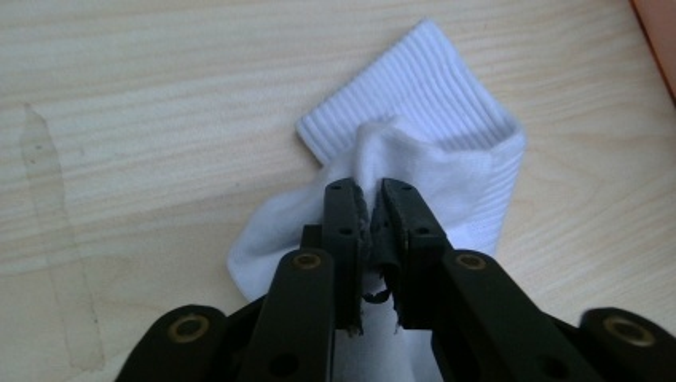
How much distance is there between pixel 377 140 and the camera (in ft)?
0.330

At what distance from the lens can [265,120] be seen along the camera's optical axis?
13.1 centimetres

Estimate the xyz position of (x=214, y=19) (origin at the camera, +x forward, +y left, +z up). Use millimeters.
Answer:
(134, 48, 67)

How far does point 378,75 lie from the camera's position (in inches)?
5.31

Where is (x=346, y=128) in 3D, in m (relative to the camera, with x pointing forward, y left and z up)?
(0.132, -0.003, 0.024)

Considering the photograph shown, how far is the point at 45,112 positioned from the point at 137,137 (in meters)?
0.031

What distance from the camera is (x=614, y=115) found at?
0.163m

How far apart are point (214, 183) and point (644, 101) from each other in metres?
0.204

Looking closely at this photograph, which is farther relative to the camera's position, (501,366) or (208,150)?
(208,150)

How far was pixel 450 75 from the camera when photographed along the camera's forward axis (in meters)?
0.140

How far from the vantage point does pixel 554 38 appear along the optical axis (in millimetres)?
163

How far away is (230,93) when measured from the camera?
0.130 m

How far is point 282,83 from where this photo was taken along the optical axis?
135 mm

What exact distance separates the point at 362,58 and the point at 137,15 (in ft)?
0.286

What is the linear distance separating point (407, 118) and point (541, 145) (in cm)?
6.5

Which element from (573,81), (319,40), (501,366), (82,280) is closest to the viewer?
(501,366)

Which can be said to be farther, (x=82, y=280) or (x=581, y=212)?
(x=581, y=212)
